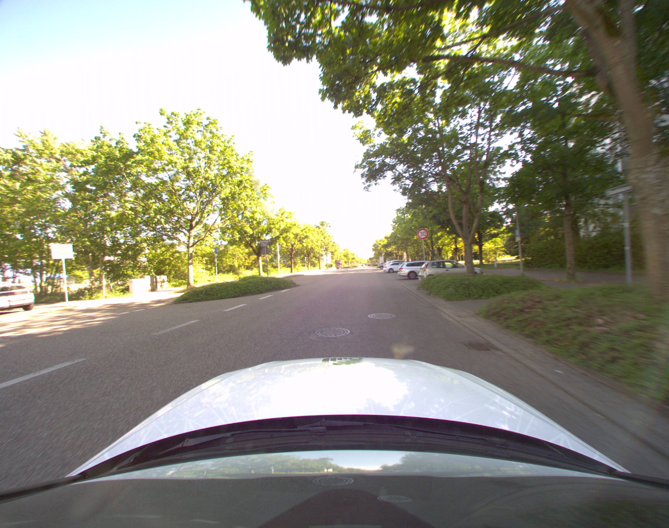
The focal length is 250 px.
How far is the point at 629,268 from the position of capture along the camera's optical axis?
12.4m

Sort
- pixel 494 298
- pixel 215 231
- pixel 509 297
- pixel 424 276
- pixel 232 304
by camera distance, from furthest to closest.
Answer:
pixel 215 231, pixel 424 276, pixel 232 304, pixel 494 298, pixel 509 297

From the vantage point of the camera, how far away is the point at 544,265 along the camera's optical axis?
18258mm

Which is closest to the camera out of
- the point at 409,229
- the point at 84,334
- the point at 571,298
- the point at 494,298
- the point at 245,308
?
the point at 571,298

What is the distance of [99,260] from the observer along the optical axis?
16.6 m

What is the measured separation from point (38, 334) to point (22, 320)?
480 cm

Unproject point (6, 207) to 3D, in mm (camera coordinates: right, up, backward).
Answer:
(-18386, 3018, -13824)

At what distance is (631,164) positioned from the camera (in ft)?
13.5

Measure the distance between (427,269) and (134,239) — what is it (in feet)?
62.9

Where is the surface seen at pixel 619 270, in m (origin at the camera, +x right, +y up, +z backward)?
(13.92, -0.41, -12.42)

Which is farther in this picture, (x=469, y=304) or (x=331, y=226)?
(x=331, y=226)

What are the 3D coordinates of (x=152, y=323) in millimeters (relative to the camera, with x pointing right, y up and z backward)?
(-5629, -1815, -7547)

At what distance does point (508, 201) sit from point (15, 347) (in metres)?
18.5

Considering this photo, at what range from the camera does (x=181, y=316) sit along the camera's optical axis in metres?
8.47

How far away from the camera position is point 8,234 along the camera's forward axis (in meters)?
15.4

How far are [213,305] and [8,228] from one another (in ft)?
50.5

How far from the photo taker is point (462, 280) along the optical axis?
9.78 m

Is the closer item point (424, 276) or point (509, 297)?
point (509, 297)

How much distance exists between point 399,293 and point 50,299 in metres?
21.9

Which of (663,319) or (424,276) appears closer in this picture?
(663,319)

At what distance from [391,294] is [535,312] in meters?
7.55

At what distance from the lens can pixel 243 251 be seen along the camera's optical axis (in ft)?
116

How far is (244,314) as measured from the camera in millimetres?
8217
